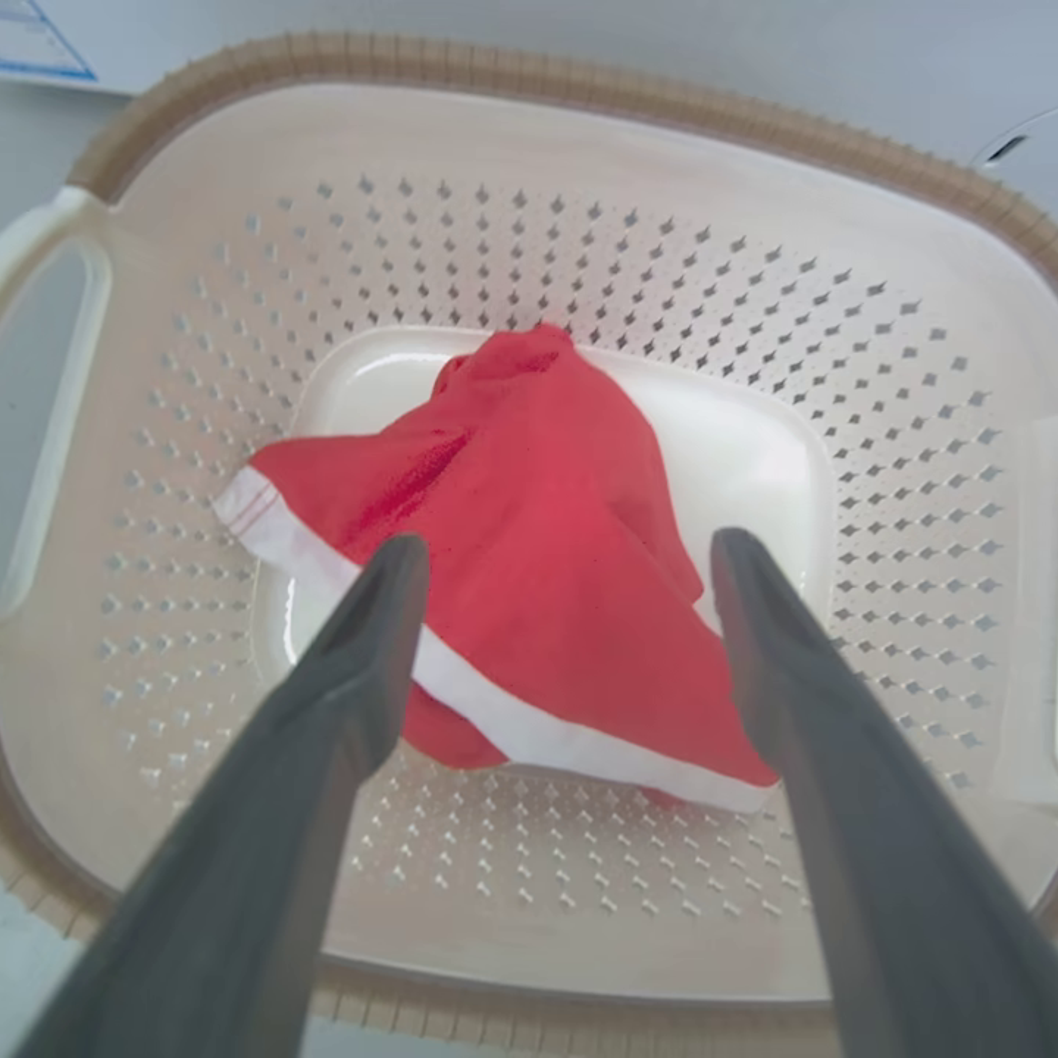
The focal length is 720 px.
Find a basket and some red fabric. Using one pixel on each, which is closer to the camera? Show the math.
Basket: pixel (362, 196), depth ≈ 24.6 cm
Red fabric: pixel (517, 472), depth ≈ 27.9 cm
Depths: 24.6 < 27.9
Closer: basket
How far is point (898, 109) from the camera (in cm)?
26.5
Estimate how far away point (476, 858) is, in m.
0.239
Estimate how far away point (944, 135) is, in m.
0.276
